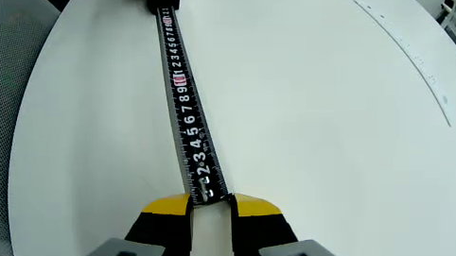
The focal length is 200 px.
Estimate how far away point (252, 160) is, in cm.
14.1
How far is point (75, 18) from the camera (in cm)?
28.3
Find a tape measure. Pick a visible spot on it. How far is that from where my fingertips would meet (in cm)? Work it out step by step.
Where the fingertips would meet: at (210, 193), depth ~ 12.5 cm
Tape measure: at (196, 153), depth ~ 13.4 cm
Forward = object depth - fingertip depth = 13.4 - 12.5 = 0.9 cm
Right of the fingertips ~ -1.0 cm
Down from the fingertips ~ -2.7 cm
Straight-line distance = sqrt(forward**2 + right**2 + down**2) = sqrt(0.9**2 + (-1.0)**2 + (-2.7)**2) = 3.0 cm
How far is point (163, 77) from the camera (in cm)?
18.7
